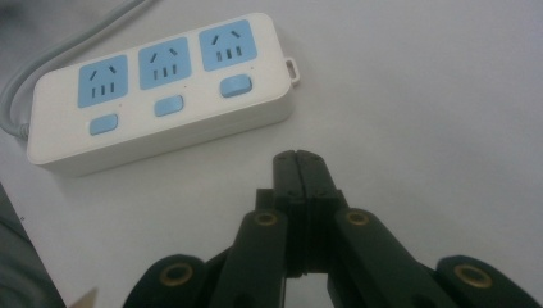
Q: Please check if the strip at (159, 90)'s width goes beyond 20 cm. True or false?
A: false
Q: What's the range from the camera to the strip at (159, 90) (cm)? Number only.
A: 17.0
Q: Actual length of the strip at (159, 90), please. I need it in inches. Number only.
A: 6.9
